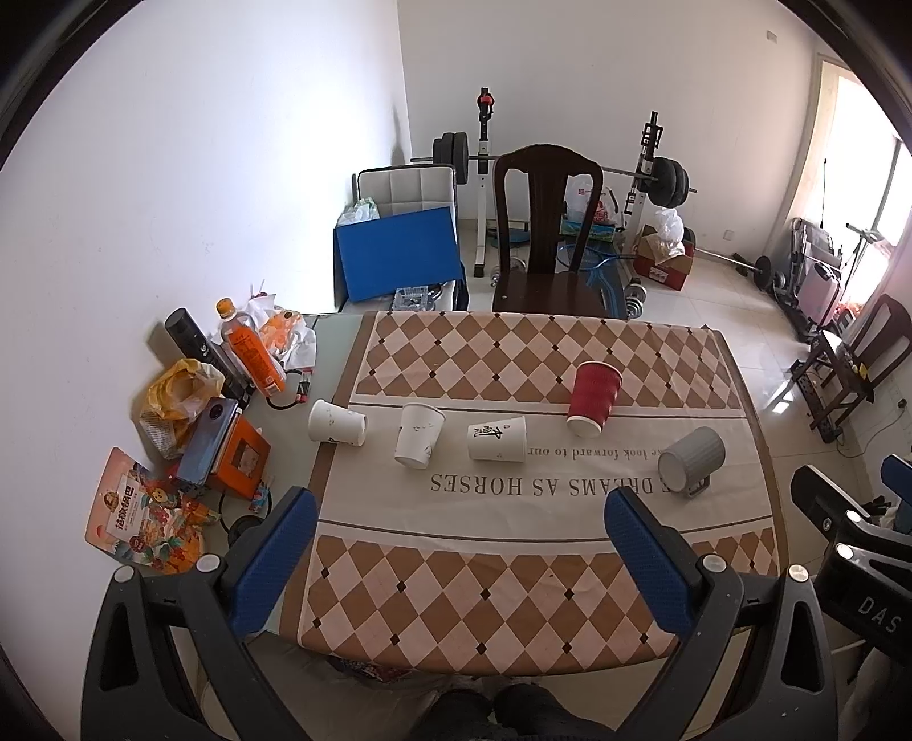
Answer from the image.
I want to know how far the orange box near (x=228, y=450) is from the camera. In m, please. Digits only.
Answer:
0.462
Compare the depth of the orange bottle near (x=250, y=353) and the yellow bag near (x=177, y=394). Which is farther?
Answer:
orange bottle
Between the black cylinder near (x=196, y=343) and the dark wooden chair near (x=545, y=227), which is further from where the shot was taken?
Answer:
dark wooden chair
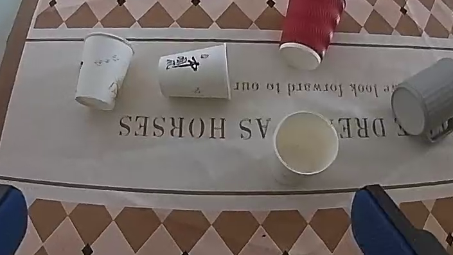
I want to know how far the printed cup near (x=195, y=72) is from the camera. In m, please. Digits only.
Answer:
0.500
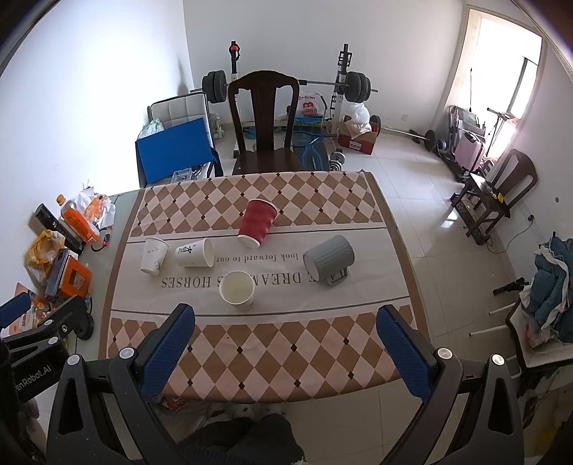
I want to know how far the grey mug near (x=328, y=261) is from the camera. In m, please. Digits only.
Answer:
0.495
